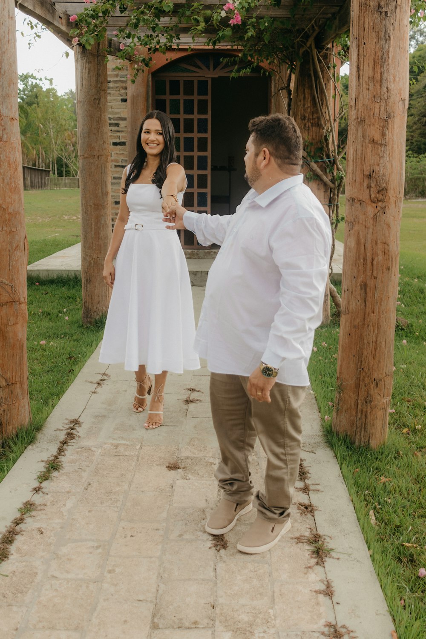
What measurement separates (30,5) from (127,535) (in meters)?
4.46

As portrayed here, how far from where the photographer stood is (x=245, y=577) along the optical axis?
8.60ft

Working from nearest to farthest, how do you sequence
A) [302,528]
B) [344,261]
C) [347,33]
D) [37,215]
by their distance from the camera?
[302,528], [344,261], [347,33], [37,215]

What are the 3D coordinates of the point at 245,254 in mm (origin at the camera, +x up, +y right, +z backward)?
(255, 127, -2527)

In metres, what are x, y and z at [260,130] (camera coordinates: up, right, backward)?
(0.73, 0.18, -2.48)

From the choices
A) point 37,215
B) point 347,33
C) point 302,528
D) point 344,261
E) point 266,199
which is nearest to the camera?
point 266,199

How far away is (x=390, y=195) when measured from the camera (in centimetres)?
354

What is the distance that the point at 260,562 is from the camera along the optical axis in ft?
8.95

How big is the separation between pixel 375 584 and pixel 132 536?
108cm

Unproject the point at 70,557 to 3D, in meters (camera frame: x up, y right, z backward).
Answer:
(-1.02, -0.61, -2.74)

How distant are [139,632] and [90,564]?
478 millimetres

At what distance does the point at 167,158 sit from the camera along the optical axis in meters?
3.90

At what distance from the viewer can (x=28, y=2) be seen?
17.2ft

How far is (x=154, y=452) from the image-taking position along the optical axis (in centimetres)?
378

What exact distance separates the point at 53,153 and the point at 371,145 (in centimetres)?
5825

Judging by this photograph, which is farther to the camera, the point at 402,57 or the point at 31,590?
the point at 402,57

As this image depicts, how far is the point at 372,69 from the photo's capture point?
11.4 feet

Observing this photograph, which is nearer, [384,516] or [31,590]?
[31,590]

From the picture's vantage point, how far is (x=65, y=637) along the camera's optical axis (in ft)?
7.45

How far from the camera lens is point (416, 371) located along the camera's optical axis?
519 centimetres

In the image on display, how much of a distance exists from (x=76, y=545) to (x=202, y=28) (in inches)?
180

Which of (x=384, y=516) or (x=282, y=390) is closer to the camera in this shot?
(x=282, y=390)

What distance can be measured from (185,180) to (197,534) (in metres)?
2.16
